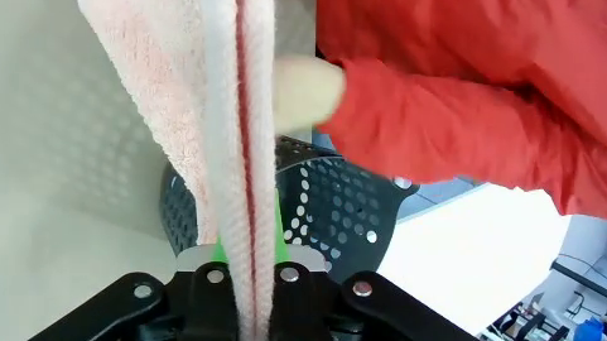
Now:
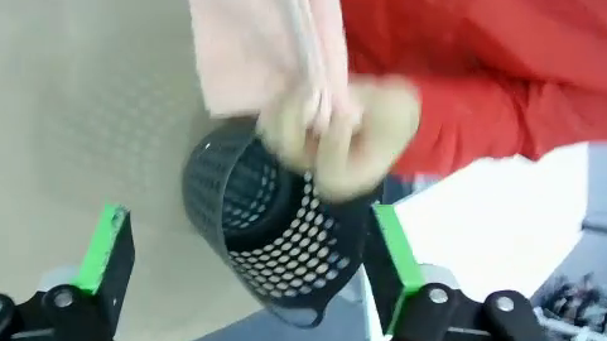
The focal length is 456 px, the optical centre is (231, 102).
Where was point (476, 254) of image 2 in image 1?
[446, 283]
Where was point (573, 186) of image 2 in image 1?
[553, 226]
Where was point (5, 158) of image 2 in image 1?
out of view
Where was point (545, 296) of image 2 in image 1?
hidden
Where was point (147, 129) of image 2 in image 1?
[129, 120]
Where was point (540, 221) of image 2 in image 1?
[514, 257]
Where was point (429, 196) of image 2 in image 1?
[417, 223]
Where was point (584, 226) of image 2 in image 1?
[554, 266]
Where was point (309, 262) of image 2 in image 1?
hidden
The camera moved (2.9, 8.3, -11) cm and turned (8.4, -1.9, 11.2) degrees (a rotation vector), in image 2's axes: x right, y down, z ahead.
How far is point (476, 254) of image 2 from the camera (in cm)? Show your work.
In image 1: (446, 283)
Lens distortion: too large to triangulate
Depth: about 101.0 cm
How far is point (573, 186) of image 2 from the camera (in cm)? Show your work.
In image 1: (553, 226)
Lens distortion: too large to triangulate
Depth: about 130.0 cm
